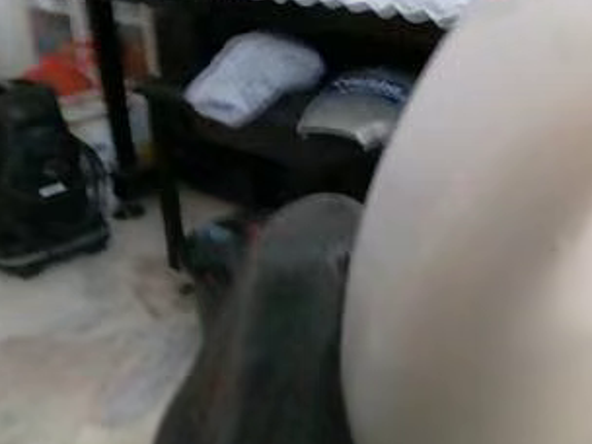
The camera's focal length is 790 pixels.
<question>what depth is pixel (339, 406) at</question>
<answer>It's 73 millimetres away.</answer>
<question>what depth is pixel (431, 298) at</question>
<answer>It's 77 millimetres away.</answer>
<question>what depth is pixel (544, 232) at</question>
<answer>It's 77 millimetres away.</answer>
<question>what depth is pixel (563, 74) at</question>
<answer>It's 72 millimetres away.</answer>
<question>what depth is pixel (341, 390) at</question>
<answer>It's 74 millimetres away.</answer>
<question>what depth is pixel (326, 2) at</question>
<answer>It's 1189 millimetres away.</answer>
